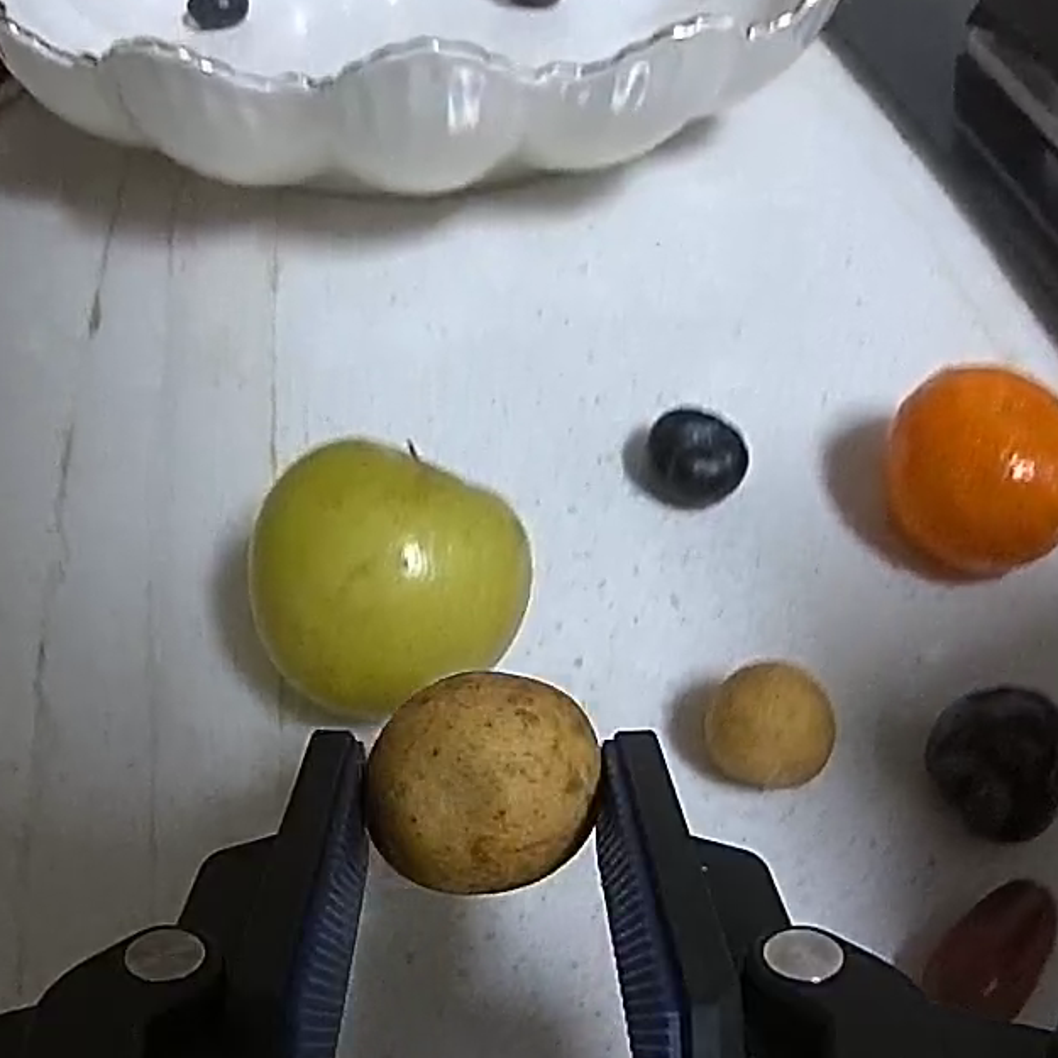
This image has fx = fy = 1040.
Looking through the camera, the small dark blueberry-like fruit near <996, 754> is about 0.160 m away.
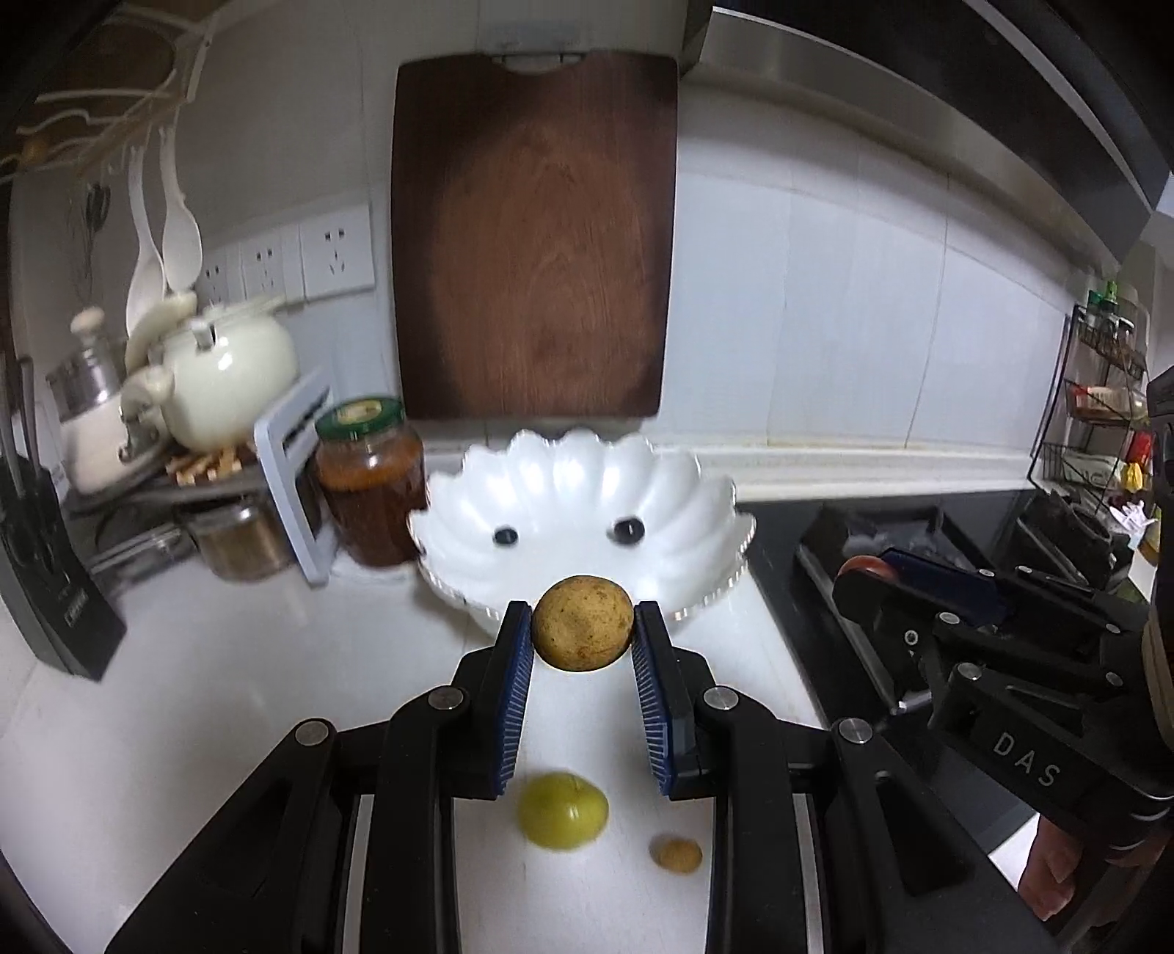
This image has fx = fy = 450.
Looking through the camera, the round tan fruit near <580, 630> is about 0.106 m away.
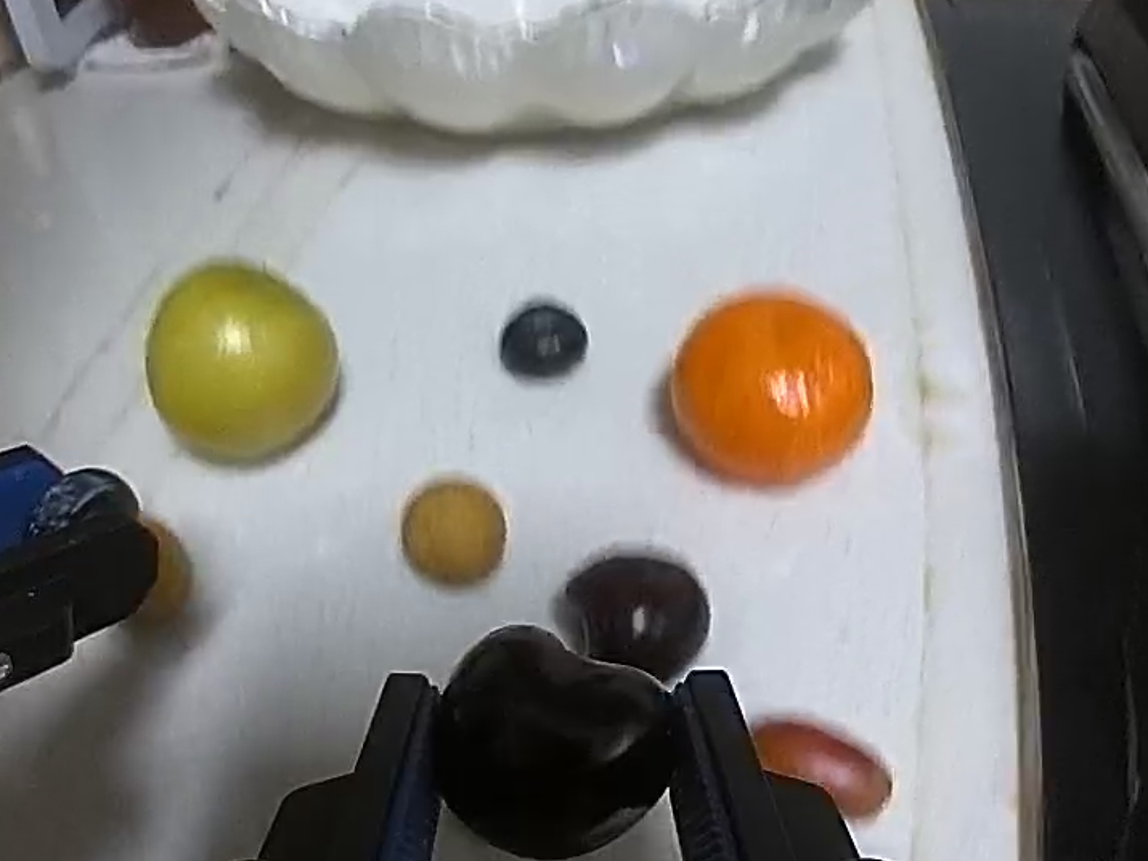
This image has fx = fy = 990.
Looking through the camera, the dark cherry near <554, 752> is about 0.106 m away.
